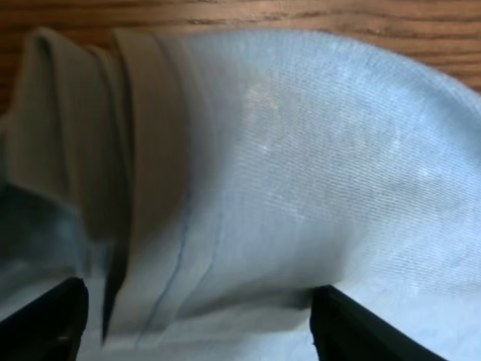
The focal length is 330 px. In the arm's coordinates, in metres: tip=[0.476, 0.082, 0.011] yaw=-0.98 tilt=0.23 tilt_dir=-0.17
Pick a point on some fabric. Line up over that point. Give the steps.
Fabric: pixel (217, 170)
Going straight down, the gripper lands at: (196, 286)
Offset right in the picture ≈ 0.005 m
Offset up in the picture ≈ 0.036 m
Picture right, in the arm's axes = (cos(yaw), sin(yaw)) = (cos(-0.98), sin(-0.98)) = (0.557, -0.830)
Picture up, in the arm's axes = (-sin(yaw), cos(yaw)) = (0.830, 0.557)
Move = offset right × picture right + offset up × picture up = 0.005 × (0.557, -0.830) + 0.036 × (0.830, 0.557) = (0.033, 0.016) m
Goal = tip + move = (0.476, 0.082) + (0.033, 0.016) = (0.509, 0.098) m
Length of the move = √(0.033² + 0.016²) = 0.037 m
Lined up to begin with (within 0.02 m)? 0.037 ≥ 0.02, so no
